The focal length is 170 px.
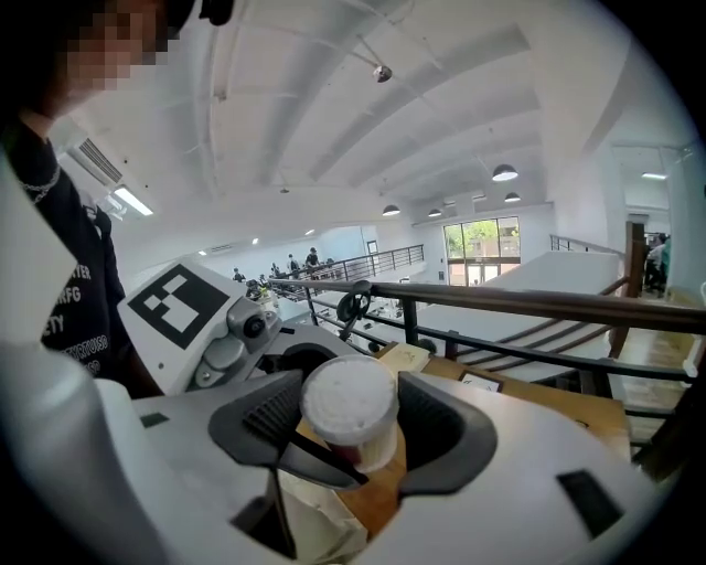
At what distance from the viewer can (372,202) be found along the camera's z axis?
18.148ft

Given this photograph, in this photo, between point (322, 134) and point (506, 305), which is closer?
point (506, 305)

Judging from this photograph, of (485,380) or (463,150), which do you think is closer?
(485,380)

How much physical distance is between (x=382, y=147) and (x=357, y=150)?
58.8 cm

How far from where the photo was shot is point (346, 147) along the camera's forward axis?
306.9 cm

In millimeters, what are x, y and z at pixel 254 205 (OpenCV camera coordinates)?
(-2718, -2311, 3971)

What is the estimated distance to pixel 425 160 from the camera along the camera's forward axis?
144.39 inches

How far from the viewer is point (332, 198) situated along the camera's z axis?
4929mm

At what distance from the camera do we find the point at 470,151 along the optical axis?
9.952 feet

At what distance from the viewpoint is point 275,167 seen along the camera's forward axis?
3.16 meters

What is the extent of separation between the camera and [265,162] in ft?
9.60

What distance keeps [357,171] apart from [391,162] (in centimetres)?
101.0

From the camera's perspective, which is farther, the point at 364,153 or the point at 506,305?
the point at 364,153

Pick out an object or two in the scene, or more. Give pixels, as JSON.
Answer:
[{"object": "white lid", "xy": [349, 398]}]

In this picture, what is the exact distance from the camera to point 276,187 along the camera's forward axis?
4.08 m

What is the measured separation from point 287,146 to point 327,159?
141.7 cm

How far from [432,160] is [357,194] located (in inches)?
101.45

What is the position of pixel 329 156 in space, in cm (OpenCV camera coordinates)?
(-56.3, -325.5, 344.2)
